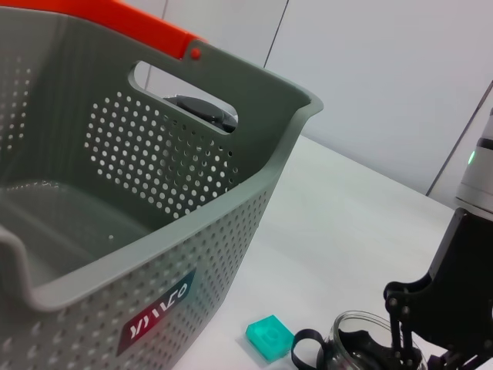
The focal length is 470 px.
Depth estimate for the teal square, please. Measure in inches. 15 inches.
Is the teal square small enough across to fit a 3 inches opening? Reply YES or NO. YES.
